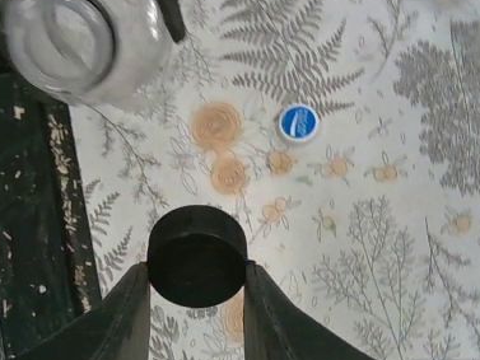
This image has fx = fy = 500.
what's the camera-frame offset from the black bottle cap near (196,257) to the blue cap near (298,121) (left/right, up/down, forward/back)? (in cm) 7.0 to the right / 7.7 up / 22.6 forward
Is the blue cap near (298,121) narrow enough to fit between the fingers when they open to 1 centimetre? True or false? false
